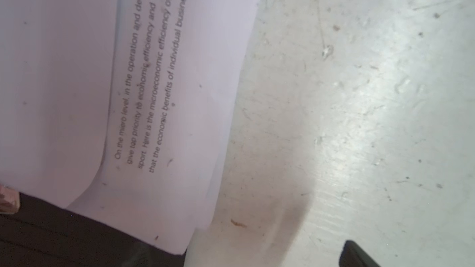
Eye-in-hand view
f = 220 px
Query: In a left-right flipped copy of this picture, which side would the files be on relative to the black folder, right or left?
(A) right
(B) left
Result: (B) left
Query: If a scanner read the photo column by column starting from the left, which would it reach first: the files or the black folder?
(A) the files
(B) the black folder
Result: (B) the black folder
